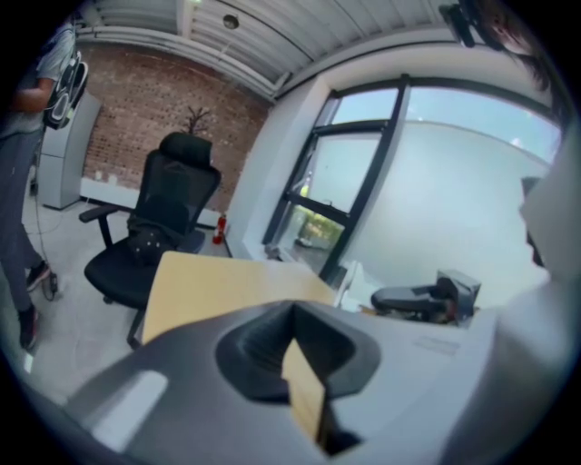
Which is the closer of the two, the surface at (332, 257) or the table at (227, 285)? -> table at (227, 285)
Depth to the surface at (251, 221), please. Measure in m. Leave out the unit. -> 1.465
How far into the scene is the surface at (238, 223), counting from the camera in m? Leave out the unit. -> 1.722
Give me the depth of the surface at (314, 116). Measure in m. Leave out the unit. -> 1.328
Work out how far the surface at (408, 221) is from the camera's viewpoint. Measure in m. Leave out the unit. -> 0.705
How far is the surface at (314, 116) from the table at (227, 285) in m? Leave out the unit. -> 1.871
What's the depth to the surface at (171, 252) in m? Leave out the unit. -> 0.346
